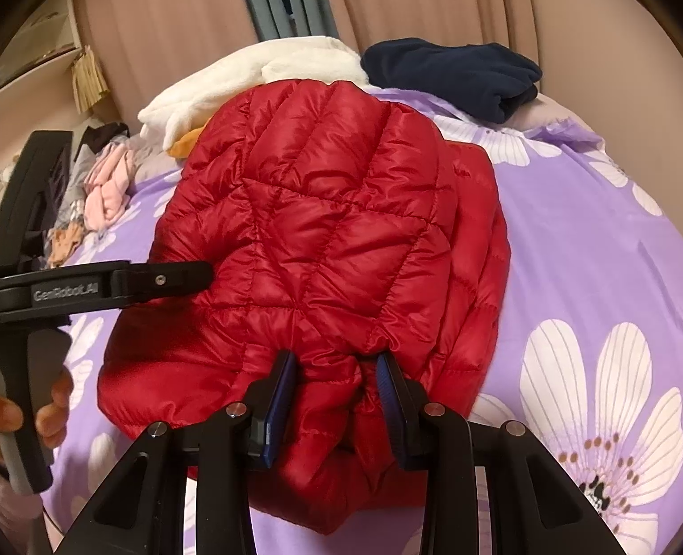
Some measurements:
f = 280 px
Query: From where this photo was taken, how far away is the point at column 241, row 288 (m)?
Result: 0.118 m
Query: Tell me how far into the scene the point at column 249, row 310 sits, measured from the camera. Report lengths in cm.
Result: 11.5 cm
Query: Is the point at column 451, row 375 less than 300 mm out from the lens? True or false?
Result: true
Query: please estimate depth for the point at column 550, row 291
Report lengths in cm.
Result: 16.0 cm
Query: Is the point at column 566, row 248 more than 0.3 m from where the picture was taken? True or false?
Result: false
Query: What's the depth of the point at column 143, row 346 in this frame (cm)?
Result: 11.4 cm
